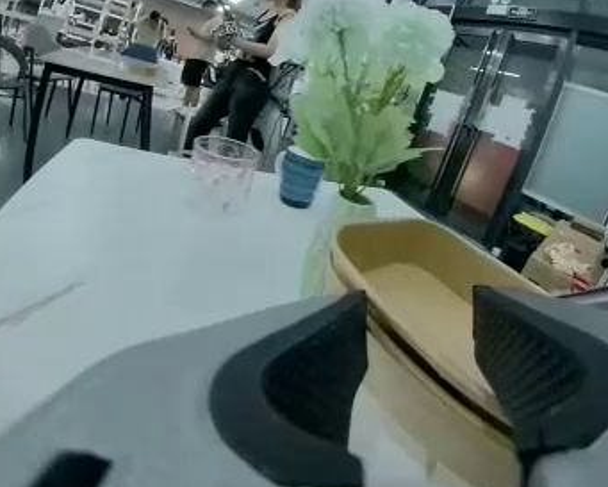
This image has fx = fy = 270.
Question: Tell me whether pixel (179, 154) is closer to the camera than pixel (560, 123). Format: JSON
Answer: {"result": true}

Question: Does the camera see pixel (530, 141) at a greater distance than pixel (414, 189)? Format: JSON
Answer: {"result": false}

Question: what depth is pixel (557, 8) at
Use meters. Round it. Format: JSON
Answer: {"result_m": 1.2}

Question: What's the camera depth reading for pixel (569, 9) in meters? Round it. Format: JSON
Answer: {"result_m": 1.1}

